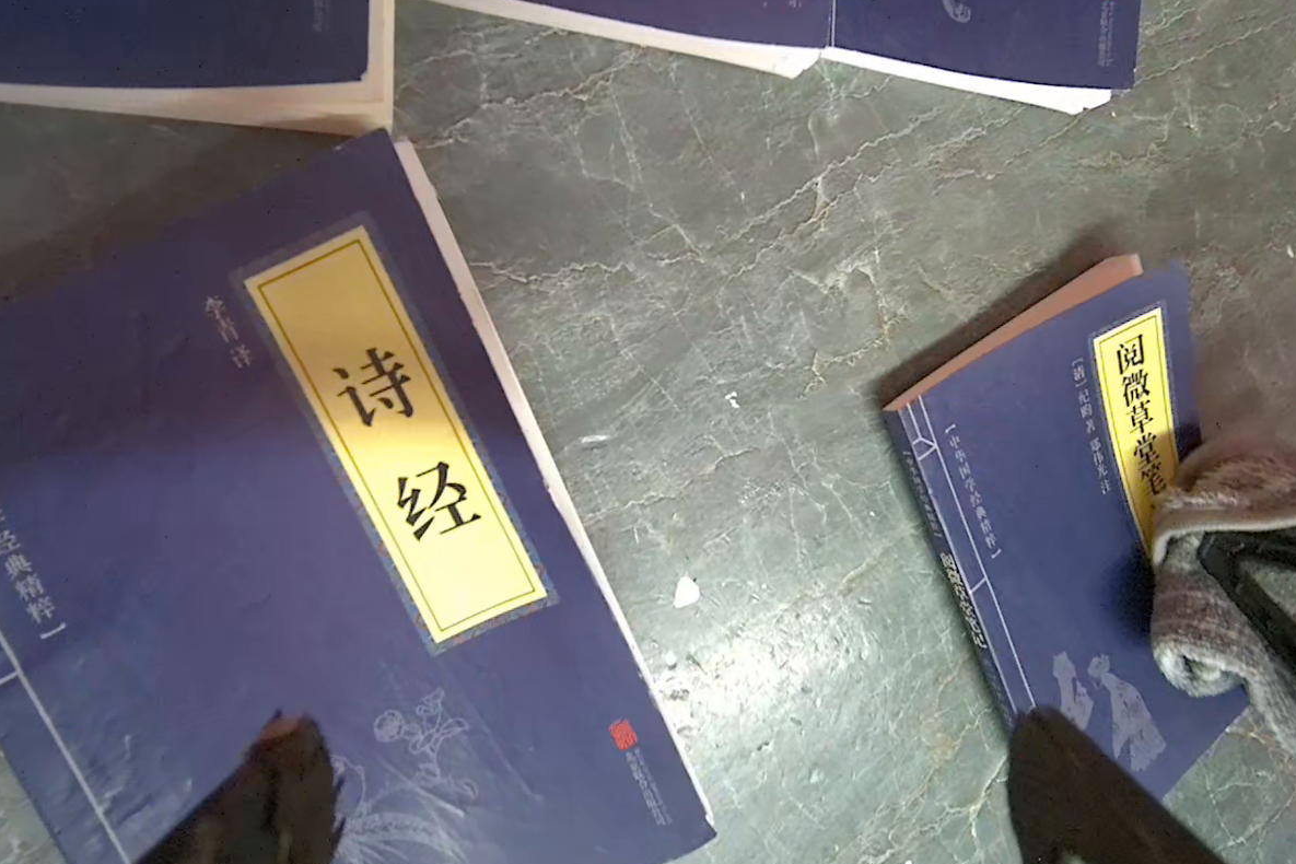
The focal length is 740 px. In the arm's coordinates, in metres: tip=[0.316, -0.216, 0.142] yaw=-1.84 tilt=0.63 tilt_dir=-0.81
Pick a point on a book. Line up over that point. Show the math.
Book: pixel (1038, 521)
Going straight down, the gripper lands at: (545, 583)
Gap right in the image ≈ 0.190 m
Gap up in the image ≈ -0.005 m (as if seen from straight overhead; perspective puts the point's pixel above the landing spot)
Image right, in the arm's axes = (cos(yaw), sin(yaw)) = (cos(-1.84), sin(-1.84)) = (-0.266, -0.964)
Image up, in the arm's axes = (-sin(yaw), cos(yaw)) = (0.964, -0.266)
Move = gap right × image right + gap up × image up = 0.190 × (-0.266, -0.964) + (-0.005) × (0.964, -0.266) = (-0.055, -0.182) m
Goal = tip + move = (0.316, -0.216) + (-0.055, -0.182) = (0.261, -0.398) m
Distance to move = √((-0.055)² + (-0.182)²) = 0.190 m
Lined up before the move (within 0.02 m)? 0.190 ≥ 0.02, so no
